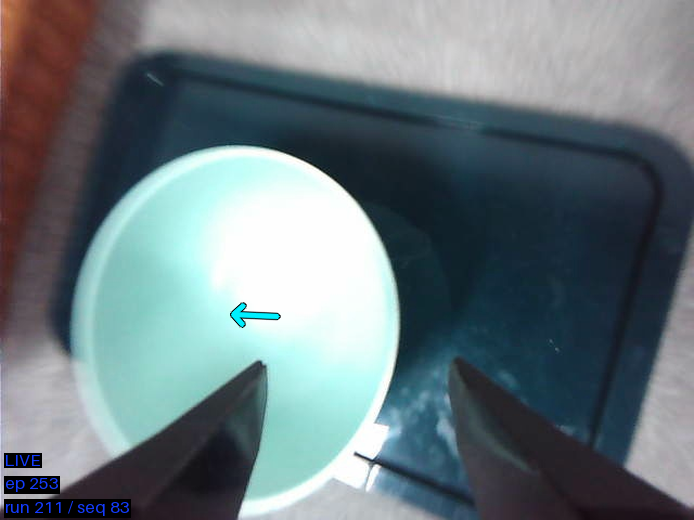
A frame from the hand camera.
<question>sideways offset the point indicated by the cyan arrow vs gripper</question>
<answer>Left: 5.7 centimetres</answer>
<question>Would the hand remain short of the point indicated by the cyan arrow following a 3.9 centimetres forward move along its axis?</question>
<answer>Yes</answer>
